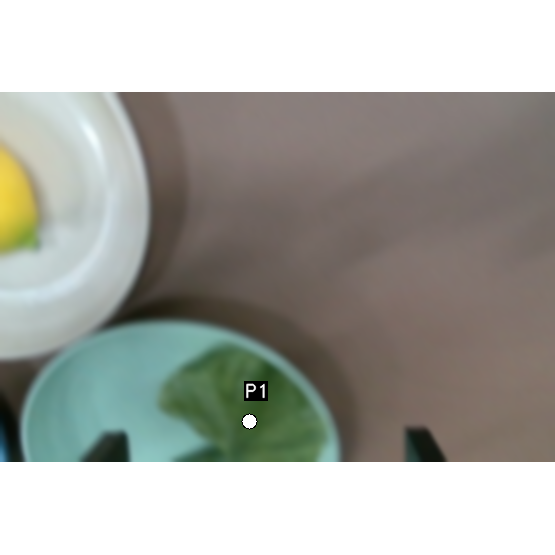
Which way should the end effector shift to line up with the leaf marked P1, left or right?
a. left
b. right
a. left
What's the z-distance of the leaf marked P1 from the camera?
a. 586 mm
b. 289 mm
b. 289 mm
